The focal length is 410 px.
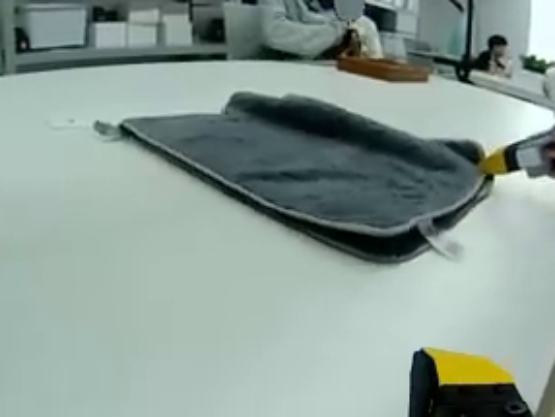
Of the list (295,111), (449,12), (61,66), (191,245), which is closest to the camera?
(191,245)

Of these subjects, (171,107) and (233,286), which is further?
(171,107)

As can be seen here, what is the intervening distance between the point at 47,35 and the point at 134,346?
239.8 cm

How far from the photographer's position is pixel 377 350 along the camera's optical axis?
209mm

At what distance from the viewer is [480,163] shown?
0.462 metres

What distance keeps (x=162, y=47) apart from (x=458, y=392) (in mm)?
2723

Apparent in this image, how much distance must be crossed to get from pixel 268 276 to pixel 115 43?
2.534 meters

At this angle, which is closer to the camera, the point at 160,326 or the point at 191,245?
the point at 160,326

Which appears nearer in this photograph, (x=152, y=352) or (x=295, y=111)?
(x=152, y=352)

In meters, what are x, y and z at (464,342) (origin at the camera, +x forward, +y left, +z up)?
(0.219, -0.116, -0.079)

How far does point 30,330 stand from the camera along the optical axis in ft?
0.576

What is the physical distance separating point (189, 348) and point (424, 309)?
0.146m

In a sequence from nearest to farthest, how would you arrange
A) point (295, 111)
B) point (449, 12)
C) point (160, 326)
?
point (160, 326)
point (295, 111)
point (449, 12)

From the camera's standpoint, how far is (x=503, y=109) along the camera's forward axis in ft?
3.995

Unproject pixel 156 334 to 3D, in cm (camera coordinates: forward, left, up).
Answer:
(19.6, 5.9, -6.5)

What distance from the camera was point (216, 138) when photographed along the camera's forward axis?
46.4 cm

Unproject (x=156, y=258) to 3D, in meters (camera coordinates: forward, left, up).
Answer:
(0.257, 0.077, -0.033)

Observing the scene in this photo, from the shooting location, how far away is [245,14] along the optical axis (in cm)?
176.9

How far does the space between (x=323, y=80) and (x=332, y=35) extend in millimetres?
598

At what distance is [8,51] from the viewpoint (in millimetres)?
1637

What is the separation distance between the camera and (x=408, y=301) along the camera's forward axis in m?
0.251

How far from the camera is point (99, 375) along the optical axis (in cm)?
16.4

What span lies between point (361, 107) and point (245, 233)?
610 mm
